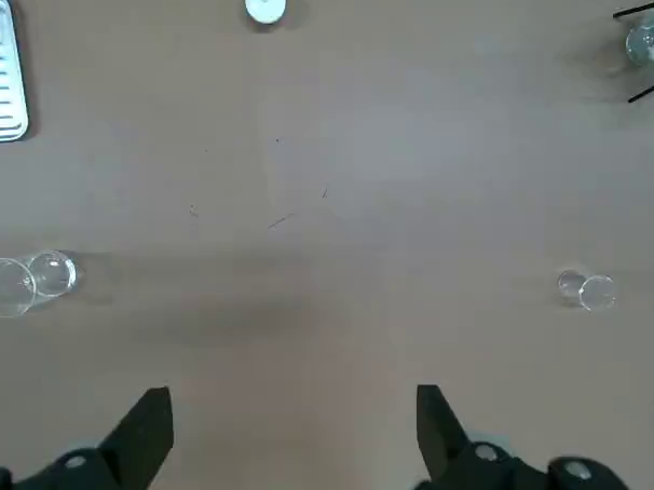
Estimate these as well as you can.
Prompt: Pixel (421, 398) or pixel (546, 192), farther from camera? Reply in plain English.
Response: Pixel (546, 192) is deeper.

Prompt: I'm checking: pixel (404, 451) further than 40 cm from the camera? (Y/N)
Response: Y

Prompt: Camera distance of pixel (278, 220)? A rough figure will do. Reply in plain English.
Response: Roughly 61 cm.

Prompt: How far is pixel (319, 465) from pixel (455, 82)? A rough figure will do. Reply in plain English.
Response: Straight line: 61 cm.

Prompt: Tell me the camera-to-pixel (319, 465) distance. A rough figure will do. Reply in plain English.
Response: Somewhere near 65 cm.

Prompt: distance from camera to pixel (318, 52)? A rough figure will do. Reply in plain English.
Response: It's roughly 58 cm from the lens.

